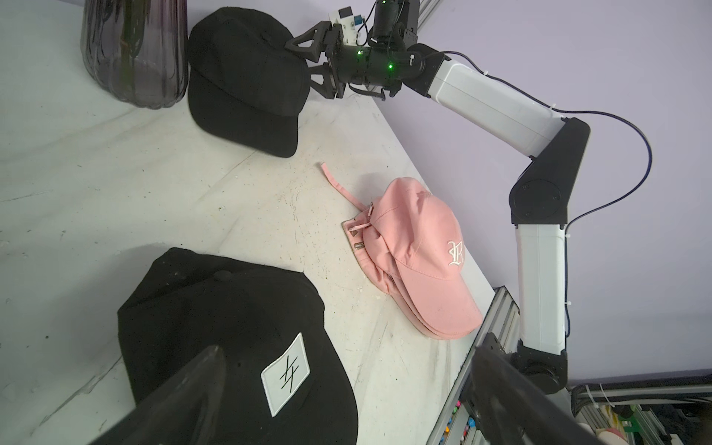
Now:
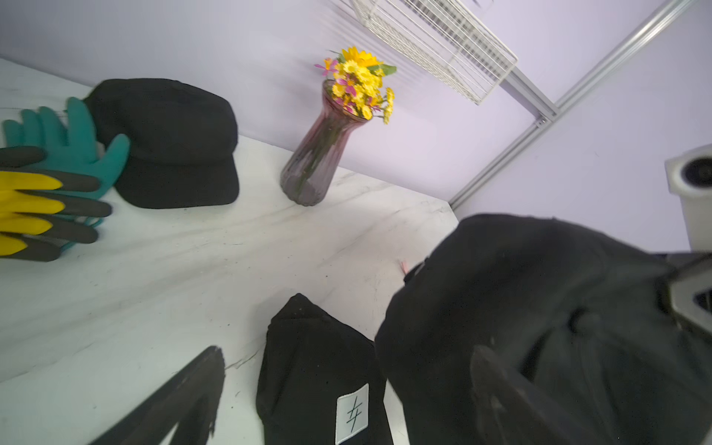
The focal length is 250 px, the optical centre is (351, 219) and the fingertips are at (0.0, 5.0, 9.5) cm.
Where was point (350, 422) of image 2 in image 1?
[286, 384]
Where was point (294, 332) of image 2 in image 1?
[166, 317]
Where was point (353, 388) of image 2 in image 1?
[280, 351]
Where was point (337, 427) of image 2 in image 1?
[269, 400]
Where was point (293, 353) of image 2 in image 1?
[171, 350]
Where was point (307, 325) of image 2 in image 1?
[188, 297]
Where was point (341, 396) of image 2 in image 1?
[266, 368]
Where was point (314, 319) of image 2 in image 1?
[202, 283]
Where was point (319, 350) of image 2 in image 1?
[216, 327]
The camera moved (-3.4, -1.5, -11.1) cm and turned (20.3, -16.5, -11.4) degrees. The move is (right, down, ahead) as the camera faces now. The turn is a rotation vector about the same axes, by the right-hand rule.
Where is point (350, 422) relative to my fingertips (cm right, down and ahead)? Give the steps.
Match in image 1: (286, 384)
Lens distortion: small
Without the rotation = (286, 384) rotated by (-20.3, 16.5, 11.4) degrees = (299, 522)
Parallax in y = 522 - 422 = 100 px
Pixels from centre = 522 - 219 = 303 px
Depth = (focal length · move down - pixels from centre · move ahead) / parallax = (250 · (-1.5) - 303 · (-11.1)) / 100 = (-375 - (-3363.3)) / 100 = 2988.3 / 100 = 29.9 cm
Right of the camera ≈ -0.1 cm
Down from the camera ≈ 22.8 cm
Offset = (right, down, depth) - fingertips = (-0.1, 22.8, 29.9) - (0.0, 5.0, 9.5) = (-0.1, 17.8, 20.4) cm
Is that point where the fingertips would close? no
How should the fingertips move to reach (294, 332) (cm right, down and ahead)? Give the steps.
Match in image 1: (166, 317)
Lens distortion: small
Without the rotation = (166, 317) rotated by (-20.3, 16.5, 11.4) degrees = (215, 374)
Parallax in x = 215 - 294 = -79 px
Pixels from centre = 215 - 351 = -136 px
Depth = (focal length · move right - pixels from centre · move ahead) / parallax = (250 · (-3.4) - (-136) · (-11.1)) / (-79) = (-850 - 1509.6) / (-79) = -2359.6 / (-79) = 29.9 cm
Right of the camera ≈ -6.7 cm
Down from the camera ≈ 12.6 cm
Offset = (right, down, depth) - fingertips = (-6.7, 12.6, 29.9) - (0.0, 5.0, 9.5) = (-6.7, 7.6, 20.4) cm
Is that point where the fingertips would close? no
